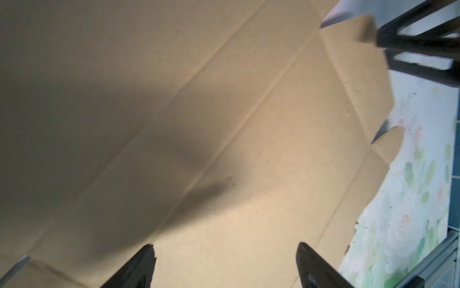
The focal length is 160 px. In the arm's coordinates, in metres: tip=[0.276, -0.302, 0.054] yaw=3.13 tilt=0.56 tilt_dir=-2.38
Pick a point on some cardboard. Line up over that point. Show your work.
Cardboard: at (200, 125)
Going straight down, the gripper lands at: (200, 219)
Gap right in the image ≈ 0.000 m
Gap up in the image ≈ 0.071 m
Image right, in the arm's axes = (cos(yaw), sin(yaw)) = (cos(3.13), sin(3.13)) = (-1.000, 0.012)
Image up, in the arm's axes = (-sin(yaw), cos(yaw)) = (-0.012, -1.000)
Move = gap right * image right + gap up * image up = 0.000 * (-1.000, 0.012) + 0.071 * (-0.012, -1.000) = (-0.001, -0.071) m
Target = tip + move = (0.276, -0.302) + (-0.001, -0.071) = (0.275, -0.373) m
Distance to move = sqrt((-0.001)^2 + (-0.071)^2) = 0.071 m
Lined up before moving (within 0.02 m)? 0.071 >= 0.02, so no
